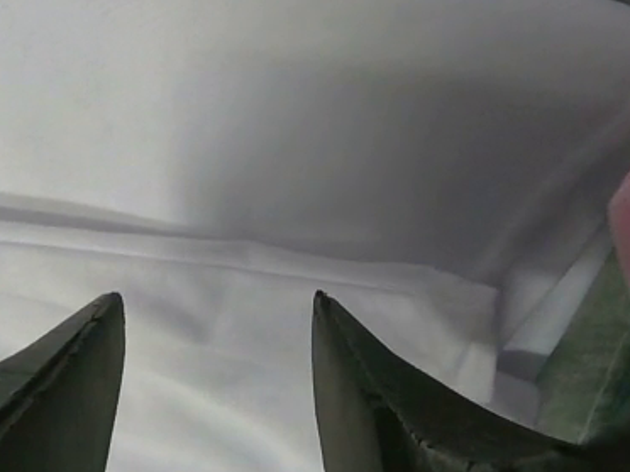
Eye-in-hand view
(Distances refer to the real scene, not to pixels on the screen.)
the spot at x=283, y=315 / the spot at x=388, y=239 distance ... 0.039 m
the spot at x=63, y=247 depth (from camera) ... 0.179 m
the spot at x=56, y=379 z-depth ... 0.093 m
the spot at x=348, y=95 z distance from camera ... 0.155 m
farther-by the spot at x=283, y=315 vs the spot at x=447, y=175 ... 0.025 m
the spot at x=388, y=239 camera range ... 0.178 m
